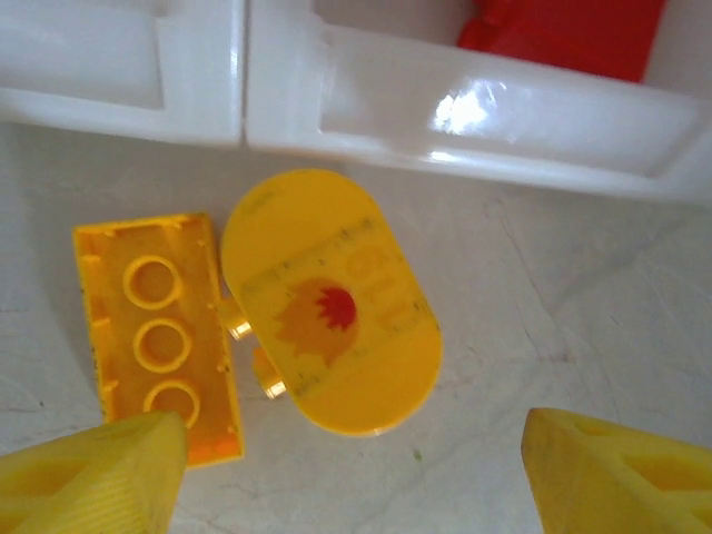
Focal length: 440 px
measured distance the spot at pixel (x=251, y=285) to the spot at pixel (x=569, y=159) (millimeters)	76
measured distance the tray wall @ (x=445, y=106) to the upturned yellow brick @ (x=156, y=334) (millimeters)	87
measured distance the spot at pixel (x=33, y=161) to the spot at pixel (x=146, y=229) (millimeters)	36
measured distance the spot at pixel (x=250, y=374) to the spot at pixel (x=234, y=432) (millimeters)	17
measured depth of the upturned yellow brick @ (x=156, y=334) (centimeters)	11.0
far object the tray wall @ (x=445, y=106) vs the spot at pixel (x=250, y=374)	spot at pixel (x=250, y=374)
